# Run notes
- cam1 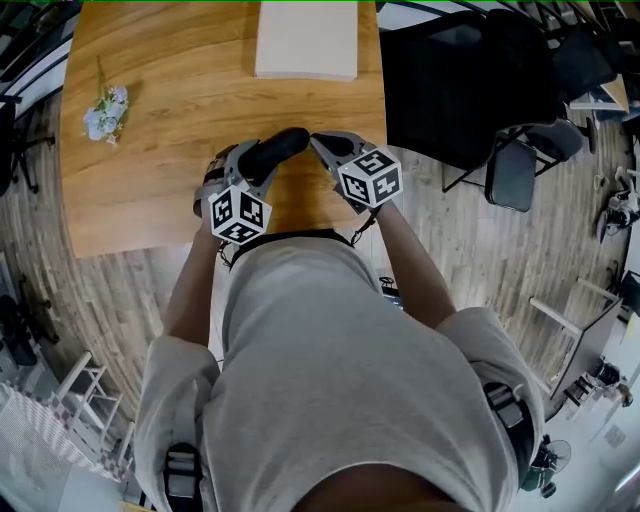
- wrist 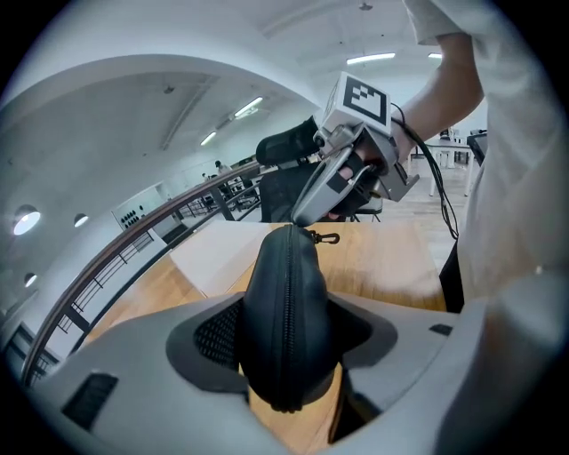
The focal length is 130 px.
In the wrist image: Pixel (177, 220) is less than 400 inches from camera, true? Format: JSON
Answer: {"estimate": true}
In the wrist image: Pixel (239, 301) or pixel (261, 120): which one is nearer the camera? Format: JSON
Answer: {"estimate": "pixel (239, 301)"}
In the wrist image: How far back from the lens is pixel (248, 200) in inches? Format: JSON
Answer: {"estimate_in": 139.0}
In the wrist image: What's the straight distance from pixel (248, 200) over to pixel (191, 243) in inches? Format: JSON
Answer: {"estimate_in": 127.9}
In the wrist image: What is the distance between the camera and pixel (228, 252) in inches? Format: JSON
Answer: {"estimate_in": 12.3}
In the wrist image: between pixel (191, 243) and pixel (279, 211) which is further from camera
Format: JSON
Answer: {"estimate": "pixel (279, 211)"}
